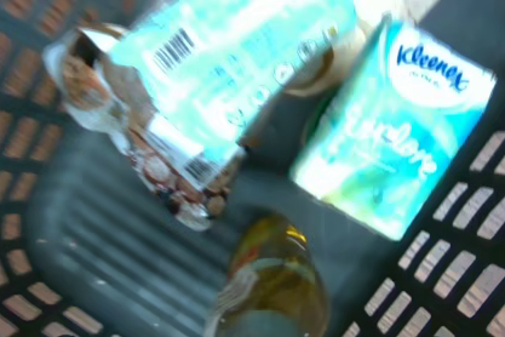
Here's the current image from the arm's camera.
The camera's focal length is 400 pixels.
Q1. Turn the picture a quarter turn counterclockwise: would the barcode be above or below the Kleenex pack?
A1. below

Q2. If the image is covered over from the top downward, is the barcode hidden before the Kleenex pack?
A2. yes

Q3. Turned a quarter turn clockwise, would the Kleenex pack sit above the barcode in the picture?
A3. no

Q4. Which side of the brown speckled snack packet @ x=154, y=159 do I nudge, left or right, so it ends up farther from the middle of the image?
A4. right

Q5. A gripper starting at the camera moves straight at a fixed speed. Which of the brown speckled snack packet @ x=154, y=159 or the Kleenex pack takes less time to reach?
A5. the Kleenex pack

